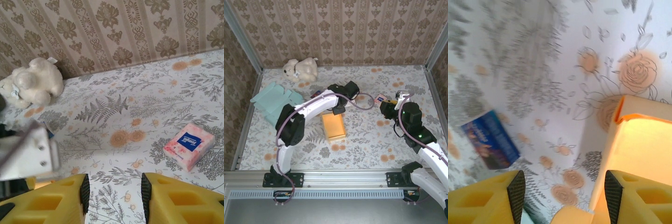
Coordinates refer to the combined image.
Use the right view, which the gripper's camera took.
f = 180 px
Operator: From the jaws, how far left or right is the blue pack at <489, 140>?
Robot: Left 8.9cm.
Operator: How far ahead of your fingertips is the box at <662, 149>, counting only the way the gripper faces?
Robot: 5.3cm.
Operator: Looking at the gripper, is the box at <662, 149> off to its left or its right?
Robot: Right.
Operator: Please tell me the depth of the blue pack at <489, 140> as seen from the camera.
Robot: 22.0cm.
